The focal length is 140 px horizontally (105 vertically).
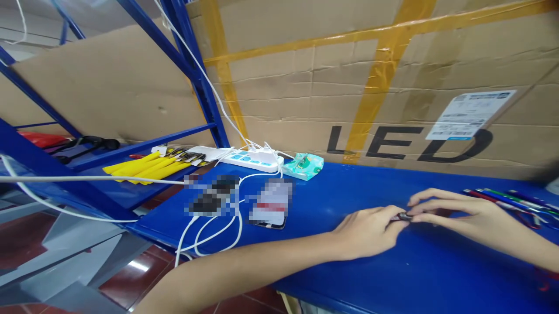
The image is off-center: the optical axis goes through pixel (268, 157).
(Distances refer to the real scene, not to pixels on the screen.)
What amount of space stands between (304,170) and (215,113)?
38.0 centimetres

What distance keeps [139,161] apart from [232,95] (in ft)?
1.345

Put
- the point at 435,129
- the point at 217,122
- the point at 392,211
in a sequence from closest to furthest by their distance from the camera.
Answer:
1. the point at 392,211
2. the point at 435,129
3. the point at 217,122

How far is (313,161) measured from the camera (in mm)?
437

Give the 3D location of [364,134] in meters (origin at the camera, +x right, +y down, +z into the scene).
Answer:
(0.268, -0.085, 0.384)

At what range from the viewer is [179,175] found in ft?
1.505

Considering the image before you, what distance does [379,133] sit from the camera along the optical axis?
1.217 ft

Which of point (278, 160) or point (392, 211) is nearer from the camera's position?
point (392, 211)

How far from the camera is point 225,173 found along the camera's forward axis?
477mm

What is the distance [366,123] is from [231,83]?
40.1 centimetres

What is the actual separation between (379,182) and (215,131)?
1.951ft

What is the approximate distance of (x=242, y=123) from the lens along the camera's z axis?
47.9cm

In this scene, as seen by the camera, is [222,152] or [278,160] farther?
[222,152]

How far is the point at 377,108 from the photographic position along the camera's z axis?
33.3 cm

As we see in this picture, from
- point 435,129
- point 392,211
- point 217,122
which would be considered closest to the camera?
point 392,211

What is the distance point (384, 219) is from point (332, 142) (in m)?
0.295

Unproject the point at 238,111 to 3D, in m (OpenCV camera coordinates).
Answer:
(-0.099, -0.201, 0.451)

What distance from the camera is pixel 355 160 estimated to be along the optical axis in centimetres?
44.4

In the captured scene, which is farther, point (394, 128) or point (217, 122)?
point (217, 122)

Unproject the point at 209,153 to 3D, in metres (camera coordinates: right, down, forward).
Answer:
(-0.226, -0.020, 0.526)

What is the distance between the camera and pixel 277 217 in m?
0.266

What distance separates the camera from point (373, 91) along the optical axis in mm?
312

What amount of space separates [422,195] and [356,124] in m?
0.254
